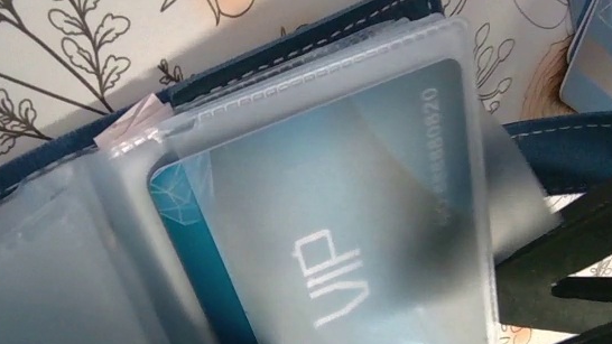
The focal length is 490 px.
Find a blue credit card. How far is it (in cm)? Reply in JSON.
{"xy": [318, 216], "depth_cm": 8.3}
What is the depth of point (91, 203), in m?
0.070
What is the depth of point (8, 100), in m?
0.067
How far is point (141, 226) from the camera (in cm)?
7.6
